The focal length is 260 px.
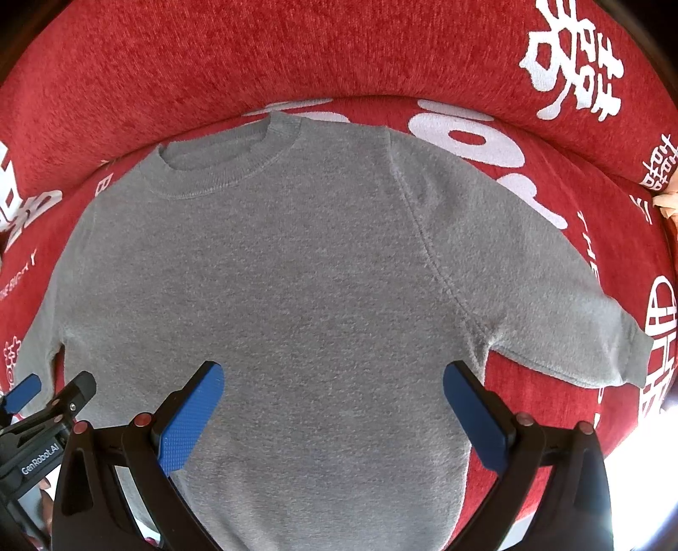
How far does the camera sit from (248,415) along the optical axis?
0.17m

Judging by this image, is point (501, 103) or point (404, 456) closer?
point (404, 456)

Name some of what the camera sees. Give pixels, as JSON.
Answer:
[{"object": "red sofa cover", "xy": [297, 59]}]

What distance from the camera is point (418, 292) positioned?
0.579 ft

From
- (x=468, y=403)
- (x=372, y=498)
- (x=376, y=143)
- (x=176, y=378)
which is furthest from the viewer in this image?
(x=376, y=143)

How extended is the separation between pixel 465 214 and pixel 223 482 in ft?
0.97

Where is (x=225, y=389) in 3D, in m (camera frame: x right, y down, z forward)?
(-0.080, 0.075, 0.174)

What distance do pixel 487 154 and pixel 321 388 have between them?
0.917 ft

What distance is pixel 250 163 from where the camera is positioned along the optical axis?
211 mm

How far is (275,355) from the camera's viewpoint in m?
0.18

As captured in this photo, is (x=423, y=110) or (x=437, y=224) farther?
(x=423, y=110)

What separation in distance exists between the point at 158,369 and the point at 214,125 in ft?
0.86

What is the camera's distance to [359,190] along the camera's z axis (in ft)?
0.65

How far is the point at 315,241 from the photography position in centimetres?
19.3

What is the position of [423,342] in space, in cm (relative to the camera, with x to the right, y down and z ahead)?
(6.2, 3.7, 16.8)

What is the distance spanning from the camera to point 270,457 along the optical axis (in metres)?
0.16

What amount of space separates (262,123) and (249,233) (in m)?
0.13

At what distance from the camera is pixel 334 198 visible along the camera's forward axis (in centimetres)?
19.9
